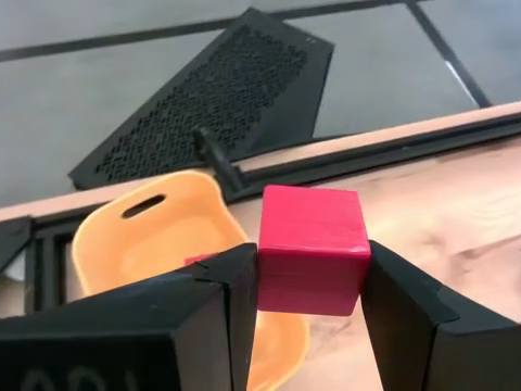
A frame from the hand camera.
**Question:** If the robot picked up the small red cube block @ 315,253 and carried it to the orange bin @ 169,223, would that object end up farther from the camera or closer to it than where it started?
(A) closer
(B) farther
**Answer:** B

**Question:** The small red cube block @ 315,253 is fixed in place; which horizontal direction should the orange bin @ 169,223 be shifted to reach it?
(A) right
(B) left
**Answer:** A

**Question:** Looking at the gripper camera image, is the small red cube block @ 315,253 narrower than 50 millimeters?
(A) No
(B) Yes
**Answer:** B

